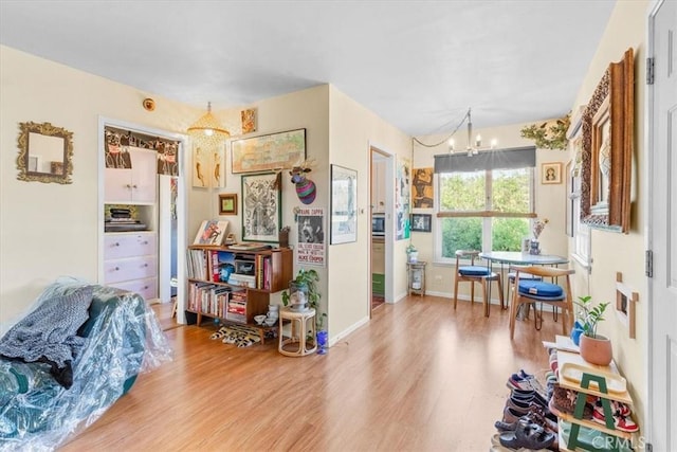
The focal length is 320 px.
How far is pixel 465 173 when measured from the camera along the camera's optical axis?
15.7ft

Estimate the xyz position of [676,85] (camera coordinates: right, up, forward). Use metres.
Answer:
(1.15, 0.48, 1.10)

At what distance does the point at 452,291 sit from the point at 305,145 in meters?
3.19

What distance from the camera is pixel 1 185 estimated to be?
2381 millimetres

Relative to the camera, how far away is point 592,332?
1745 mm

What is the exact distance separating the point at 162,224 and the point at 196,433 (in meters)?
3.54

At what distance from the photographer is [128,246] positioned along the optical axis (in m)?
4.33

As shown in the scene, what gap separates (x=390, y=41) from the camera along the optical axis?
92.5 inches

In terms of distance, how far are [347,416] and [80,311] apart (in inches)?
69.7

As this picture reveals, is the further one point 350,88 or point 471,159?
point 471,159

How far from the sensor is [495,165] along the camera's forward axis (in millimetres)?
4559

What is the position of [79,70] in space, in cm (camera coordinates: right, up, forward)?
(-222, 133, 278)

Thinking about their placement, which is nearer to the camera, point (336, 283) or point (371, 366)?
point (371, 366)

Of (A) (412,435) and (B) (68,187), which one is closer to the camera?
(A) (412,435)

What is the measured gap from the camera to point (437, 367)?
2.67 m

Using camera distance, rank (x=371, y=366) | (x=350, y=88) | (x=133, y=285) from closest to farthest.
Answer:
(x=371, y=366) < (x=350, y=88) < (x=133, y=285)

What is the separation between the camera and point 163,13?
2.01m

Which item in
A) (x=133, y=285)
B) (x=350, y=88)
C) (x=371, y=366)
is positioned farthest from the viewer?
(x=133, y=285)

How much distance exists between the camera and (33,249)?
254 cm

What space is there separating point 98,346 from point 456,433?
7.01ft

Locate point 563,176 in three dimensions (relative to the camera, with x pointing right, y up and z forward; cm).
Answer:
(287, 63, 414)

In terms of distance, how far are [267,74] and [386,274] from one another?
3.04 m

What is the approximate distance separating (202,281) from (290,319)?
4.22ft
